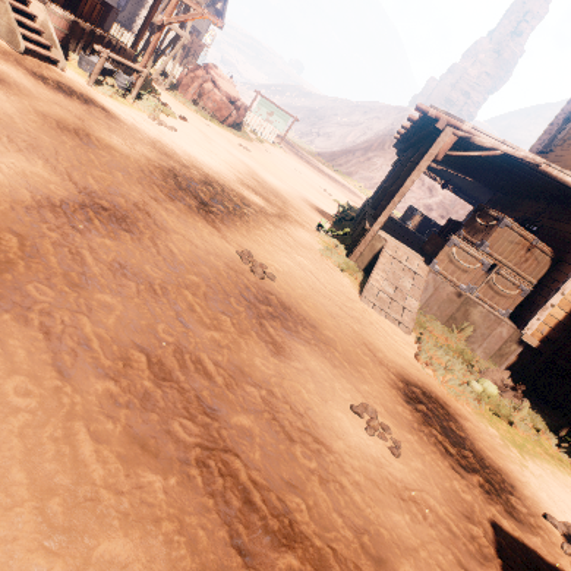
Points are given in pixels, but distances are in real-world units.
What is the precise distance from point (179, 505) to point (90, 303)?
65.3 inches

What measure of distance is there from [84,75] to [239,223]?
269 inches

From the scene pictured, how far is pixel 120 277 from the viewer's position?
13.2 feet

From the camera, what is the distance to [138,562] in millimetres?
2070

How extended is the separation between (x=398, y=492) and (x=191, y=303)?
2.38 m

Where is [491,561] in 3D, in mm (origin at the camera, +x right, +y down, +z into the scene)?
(1592, 2142, 3874)

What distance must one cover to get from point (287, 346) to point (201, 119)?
1561 cm

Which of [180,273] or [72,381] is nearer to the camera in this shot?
[72,381]

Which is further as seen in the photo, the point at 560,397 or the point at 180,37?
the point at 180,37

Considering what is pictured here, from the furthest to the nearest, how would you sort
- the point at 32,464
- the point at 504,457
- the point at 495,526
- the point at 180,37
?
1. the point at 180,37
2. the point at 504,457
3. the point at 495,526
4. the point at 32,464

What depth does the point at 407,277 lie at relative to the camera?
31.9 feet

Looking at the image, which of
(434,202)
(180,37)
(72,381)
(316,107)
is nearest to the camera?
(72,381)

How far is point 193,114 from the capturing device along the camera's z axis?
18047 millimetres

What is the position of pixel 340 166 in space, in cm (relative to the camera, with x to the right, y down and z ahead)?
(652, -1459, 5651)

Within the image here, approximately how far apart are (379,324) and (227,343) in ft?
14.1

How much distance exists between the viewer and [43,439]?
226 centimetres

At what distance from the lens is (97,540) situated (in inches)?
80.1

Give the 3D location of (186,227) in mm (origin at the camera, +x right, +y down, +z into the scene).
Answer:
(-1338, -786, 6182)

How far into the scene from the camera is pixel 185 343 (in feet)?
12.4

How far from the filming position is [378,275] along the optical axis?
9.28m

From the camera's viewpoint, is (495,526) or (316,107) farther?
(316,107)

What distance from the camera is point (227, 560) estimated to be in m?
2.37

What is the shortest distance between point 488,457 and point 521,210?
11404 mm
